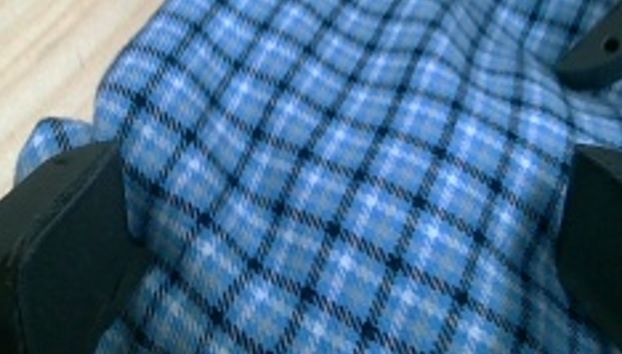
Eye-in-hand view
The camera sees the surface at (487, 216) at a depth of 3.6 in.
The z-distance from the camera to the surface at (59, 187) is 2.9 in.
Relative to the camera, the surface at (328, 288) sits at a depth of 3.4 in.
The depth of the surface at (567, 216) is 3.6 in.
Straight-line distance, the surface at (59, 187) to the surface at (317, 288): 1.6 in.
